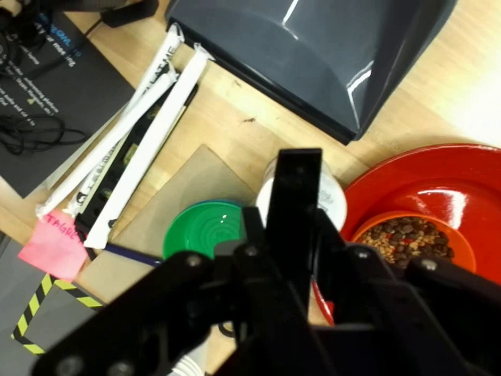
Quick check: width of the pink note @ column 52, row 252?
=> 7.5 centimetres
